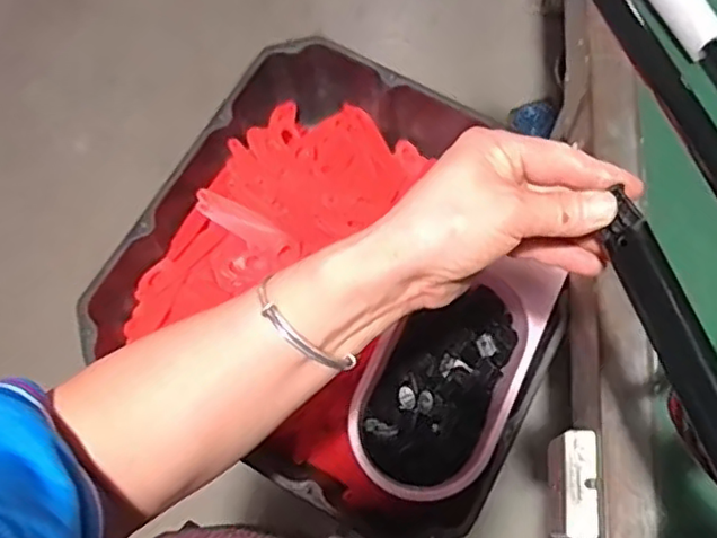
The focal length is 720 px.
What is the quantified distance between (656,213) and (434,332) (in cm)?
25.4

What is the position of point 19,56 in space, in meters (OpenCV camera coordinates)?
(-0.774, -0.486, 1.742)

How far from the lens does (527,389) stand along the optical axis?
2.301 ft

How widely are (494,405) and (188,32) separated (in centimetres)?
130.5

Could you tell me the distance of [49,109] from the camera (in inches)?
70.39

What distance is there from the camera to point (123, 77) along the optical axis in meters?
1.734

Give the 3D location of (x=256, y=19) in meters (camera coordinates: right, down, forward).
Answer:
(-0.228, -0.564, 1.672)

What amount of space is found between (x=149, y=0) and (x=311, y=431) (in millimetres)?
1289

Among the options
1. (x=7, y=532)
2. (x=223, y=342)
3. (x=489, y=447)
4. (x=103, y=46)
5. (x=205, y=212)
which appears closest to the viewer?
(x=7, y=532)

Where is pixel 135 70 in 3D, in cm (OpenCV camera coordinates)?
(-51.5, -46.1, 174.1)

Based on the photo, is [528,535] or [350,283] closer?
[350,283]

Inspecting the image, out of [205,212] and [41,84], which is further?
[41,84]

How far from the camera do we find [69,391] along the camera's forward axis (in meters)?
0.391

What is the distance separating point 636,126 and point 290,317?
43.3 cm

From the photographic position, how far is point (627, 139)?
653 mm

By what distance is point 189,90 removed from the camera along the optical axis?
69.79 inches

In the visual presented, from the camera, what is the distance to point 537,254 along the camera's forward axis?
1.282ft

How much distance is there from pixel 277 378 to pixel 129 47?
1552mm

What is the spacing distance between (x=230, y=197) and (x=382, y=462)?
33.4 cm

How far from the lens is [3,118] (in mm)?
1798

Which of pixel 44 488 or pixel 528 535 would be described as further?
pixel 528 535

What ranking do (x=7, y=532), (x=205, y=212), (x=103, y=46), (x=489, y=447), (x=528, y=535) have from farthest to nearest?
(x=103, y=46) → (x=528, y=535) → (x=205, y=212) → (x=489, y=447) → (x=7, y=532)

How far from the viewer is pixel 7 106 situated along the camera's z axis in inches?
70.60
